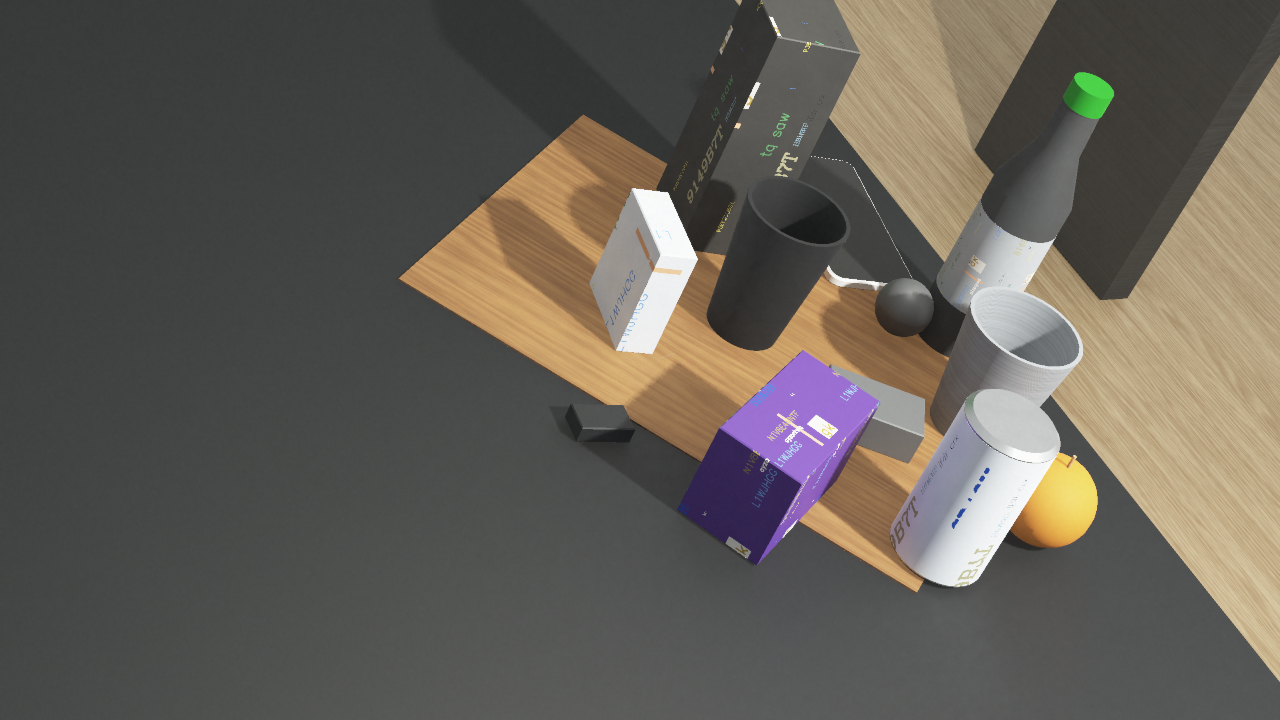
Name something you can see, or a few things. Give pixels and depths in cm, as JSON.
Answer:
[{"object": "can", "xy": [974, 487], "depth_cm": 148.7}]

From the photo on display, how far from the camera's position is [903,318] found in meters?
1.714

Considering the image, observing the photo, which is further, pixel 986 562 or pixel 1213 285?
pixel 1213 285

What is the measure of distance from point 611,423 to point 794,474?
0.138 metres

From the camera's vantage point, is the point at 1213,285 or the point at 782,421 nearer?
the point at 782,421

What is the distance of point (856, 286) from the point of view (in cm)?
176.6

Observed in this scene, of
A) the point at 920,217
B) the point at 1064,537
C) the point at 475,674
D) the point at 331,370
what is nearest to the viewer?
the point at 475,674

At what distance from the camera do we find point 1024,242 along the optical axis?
5.509 ft

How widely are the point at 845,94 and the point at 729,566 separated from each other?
1.928 meters

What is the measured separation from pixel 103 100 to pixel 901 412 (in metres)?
0.580

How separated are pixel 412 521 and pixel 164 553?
0.518 ft

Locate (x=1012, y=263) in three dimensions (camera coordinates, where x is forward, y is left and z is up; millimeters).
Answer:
(1691, -264, 68)

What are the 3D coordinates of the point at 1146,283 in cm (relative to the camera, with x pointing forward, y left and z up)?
(323.5, -68.7, 10.4)

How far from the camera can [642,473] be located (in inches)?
59.84

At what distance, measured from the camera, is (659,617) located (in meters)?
1.424

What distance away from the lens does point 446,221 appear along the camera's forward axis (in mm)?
1649

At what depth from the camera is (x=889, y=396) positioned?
163.2 cm

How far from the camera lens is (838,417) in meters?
1.511
